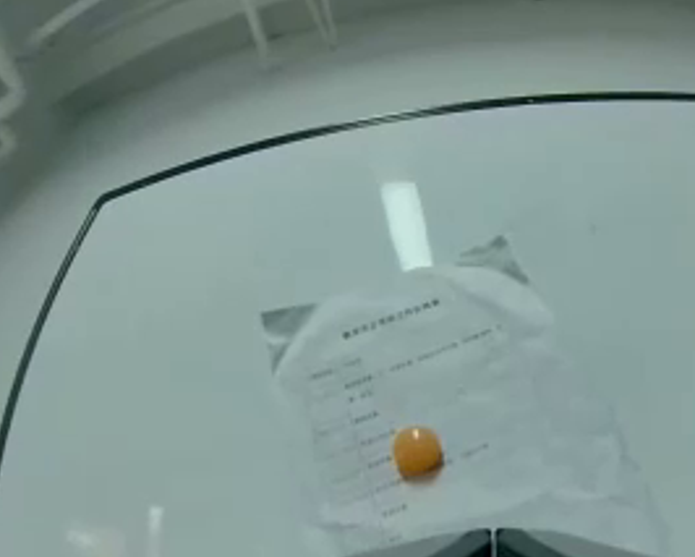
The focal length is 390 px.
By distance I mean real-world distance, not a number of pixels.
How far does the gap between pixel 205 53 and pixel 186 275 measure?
2.354 m

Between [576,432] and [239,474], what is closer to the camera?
[576,432]

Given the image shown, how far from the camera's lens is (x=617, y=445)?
183mm

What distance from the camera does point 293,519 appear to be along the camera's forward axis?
0.231 meters

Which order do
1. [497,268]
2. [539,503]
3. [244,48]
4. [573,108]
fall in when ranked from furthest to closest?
[244,48], [573,108], [497,268], [539,503]

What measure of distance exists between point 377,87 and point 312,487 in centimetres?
136.9

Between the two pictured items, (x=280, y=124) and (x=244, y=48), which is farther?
(x=244, y=48)

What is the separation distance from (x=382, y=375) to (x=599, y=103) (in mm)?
438

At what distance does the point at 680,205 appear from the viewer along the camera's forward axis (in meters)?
0.283

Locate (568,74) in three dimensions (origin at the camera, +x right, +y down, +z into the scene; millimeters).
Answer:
(682, -729, 1146)

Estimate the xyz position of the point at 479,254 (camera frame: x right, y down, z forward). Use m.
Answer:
(0.106, -0.021, 0.315)

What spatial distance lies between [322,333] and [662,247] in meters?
0.292

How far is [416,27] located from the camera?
174.7cm

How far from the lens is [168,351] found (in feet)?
1.185

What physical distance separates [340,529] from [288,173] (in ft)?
1.247

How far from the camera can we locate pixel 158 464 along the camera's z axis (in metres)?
0.293

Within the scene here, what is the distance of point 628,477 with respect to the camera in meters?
0.169

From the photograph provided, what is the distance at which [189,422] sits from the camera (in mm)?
306

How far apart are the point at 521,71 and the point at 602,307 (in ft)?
4.187

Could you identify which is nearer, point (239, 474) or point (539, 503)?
point (539, 503)

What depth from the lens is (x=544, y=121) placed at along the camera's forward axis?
41.7 centimetres

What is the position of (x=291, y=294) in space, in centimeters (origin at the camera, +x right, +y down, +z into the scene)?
(-4.8, 1.3, 35.2)

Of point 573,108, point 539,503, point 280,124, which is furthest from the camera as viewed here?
point 280,124
